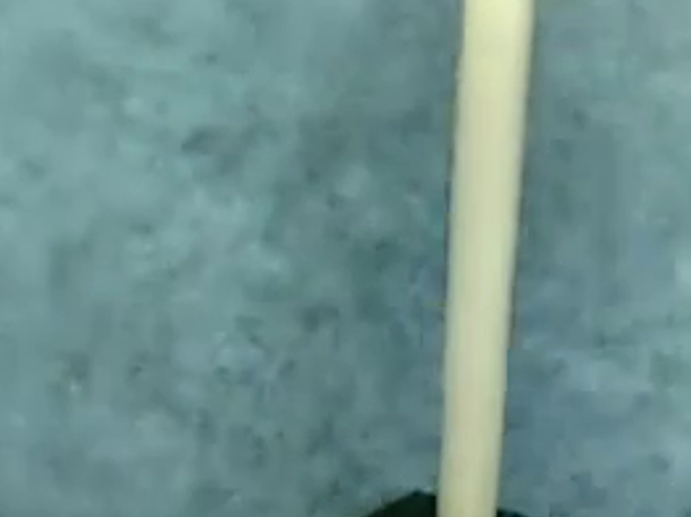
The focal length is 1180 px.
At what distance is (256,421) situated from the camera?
0.443 ft

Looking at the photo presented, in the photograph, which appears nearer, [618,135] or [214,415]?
[618,135]

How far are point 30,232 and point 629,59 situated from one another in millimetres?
65

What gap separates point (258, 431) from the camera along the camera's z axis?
13.6 cm

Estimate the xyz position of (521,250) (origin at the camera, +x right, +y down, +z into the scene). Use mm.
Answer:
(18, -1, 120)

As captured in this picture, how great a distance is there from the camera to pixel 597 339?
12.2 centimetres

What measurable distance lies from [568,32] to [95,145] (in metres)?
0.05

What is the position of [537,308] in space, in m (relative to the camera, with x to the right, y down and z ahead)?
(0.020, 0.005, 0.122)

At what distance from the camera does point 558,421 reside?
127mm

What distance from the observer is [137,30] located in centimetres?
11.9

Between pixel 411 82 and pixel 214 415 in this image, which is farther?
pixel 214 415

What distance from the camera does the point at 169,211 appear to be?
0.13 metres

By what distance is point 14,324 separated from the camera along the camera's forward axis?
136mm

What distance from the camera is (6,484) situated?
146 millimetres

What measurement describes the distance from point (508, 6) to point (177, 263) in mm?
49

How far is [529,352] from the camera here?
0.407ft

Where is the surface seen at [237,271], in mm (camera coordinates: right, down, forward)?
(-11, 1, 128)

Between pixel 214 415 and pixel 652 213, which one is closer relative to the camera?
pixel 652 213

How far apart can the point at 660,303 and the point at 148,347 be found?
56 mm

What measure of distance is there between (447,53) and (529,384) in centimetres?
3.7
